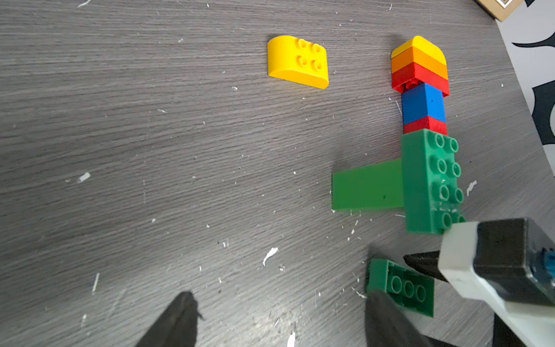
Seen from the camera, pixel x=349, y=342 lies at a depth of 9.7 in.
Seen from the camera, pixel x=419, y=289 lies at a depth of 10.8 in.
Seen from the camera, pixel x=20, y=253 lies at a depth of 6.0 in.
